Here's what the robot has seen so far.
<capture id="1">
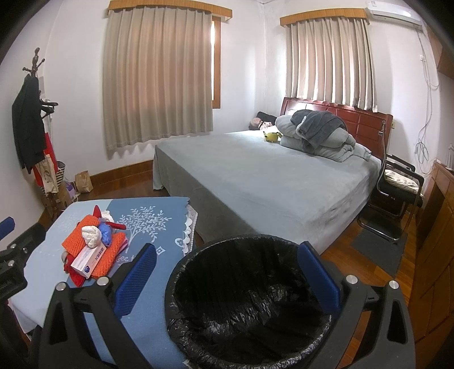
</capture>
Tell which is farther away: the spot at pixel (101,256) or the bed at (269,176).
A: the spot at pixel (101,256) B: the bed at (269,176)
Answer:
B
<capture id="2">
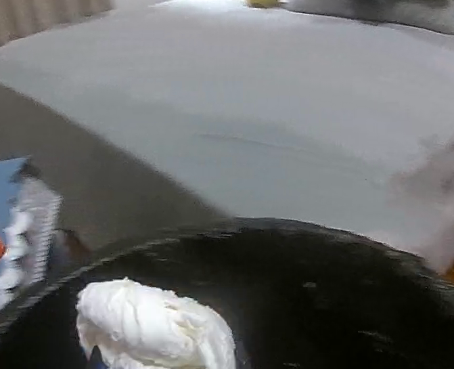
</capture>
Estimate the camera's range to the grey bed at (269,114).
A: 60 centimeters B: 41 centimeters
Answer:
A
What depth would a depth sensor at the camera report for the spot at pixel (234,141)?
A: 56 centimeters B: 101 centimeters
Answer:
A
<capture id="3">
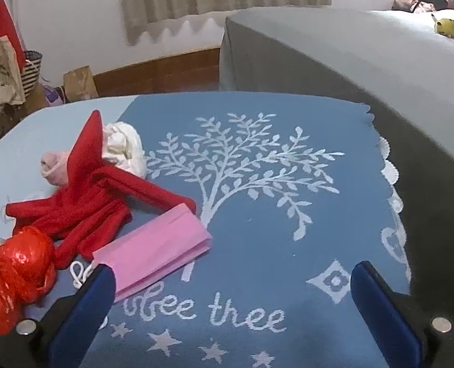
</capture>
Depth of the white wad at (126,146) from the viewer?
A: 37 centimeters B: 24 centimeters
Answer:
B
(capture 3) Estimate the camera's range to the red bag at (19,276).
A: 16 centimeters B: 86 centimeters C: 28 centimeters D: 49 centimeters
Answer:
A
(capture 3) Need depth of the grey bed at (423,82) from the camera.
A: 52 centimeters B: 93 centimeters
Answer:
A
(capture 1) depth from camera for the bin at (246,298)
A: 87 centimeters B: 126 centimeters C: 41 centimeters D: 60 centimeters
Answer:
C
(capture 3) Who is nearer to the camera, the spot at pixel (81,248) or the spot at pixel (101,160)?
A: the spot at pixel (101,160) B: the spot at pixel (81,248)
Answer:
B
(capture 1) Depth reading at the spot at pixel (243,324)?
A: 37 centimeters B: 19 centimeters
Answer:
A
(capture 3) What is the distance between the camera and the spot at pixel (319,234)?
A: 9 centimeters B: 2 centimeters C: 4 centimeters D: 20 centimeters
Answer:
D
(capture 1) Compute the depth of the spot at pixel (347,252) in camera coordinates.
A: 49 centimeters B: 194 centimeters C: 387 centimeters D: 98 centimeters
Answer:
D
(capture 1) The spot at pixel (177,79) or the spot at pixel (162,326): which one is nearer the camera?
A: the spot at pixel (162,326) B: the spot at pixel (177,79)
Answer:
A
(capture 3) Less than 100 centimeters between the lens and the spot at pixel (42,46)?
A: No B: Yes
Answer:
A
